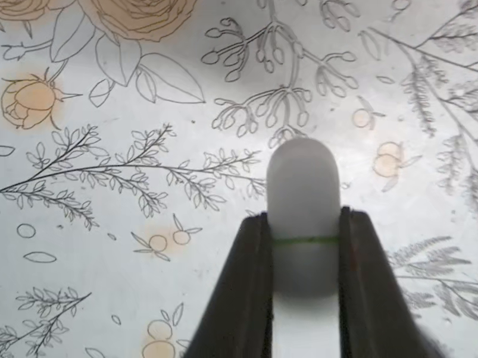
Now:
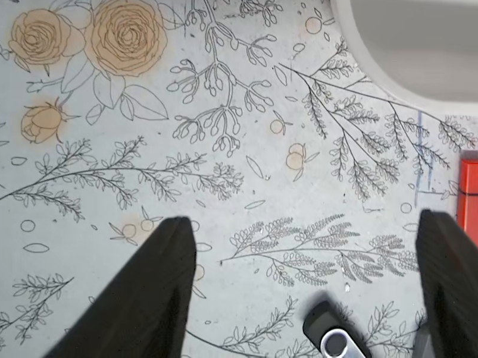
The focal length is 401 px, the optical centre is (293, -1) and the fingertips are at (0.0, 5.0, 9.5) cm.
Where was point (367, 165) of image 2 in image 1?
out of view
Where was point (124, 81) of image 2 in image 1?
[140, 48]
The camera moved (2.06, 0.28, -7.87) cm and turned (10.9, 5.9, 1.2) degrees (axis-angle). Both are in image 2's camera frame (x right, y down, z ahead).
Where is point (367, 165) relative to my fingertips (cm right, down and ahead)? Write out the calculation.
Same point in image 1: out of view, so can't triangulate
Depth by eye ≈ 22.5 cm
Right of the camera ≈ 4.1 cm
Down from the camera ≈ 8.7 cm
Offset = (right, down, depth) - fingertips = (4.1, 8.7, 22.5) - (0.0, 5.0, 9.5) = (4.1, 3.7, 13.0) cm
Between the fingers? no
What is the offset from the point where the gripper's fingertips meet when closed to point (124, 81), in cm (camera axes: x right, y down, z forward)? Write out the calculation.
Same point in image 1: (140, 48)
Lens distortion: small
Without the rotation = (140, 48) rotated by (-10.9, -5.9, -1.2) degrees = (84, 137)
Parallax in y = 137 - 81 = 56 px
Pixels from centre = 137 - (-1) = 138 px
Depth = (focal length · move down - pixels from centre · move ahead) / parallax = (401 · 0.28 - 138 · (-7.87)) / 56 = (112.28 - (-1086.06)) / 56 = 1198.34 / 56 = 21.4 cm
Right of the camera ≈ -9.0 cm
Down from the camera ≈ 4.1 cm
Offset = (right, down, depth) - fingertips = (-9.0, 4.1, 21.4) - (0.0, 5.0, 9.5) = (-9.0, -0.9, 11.9) cm
Between the fingers? no
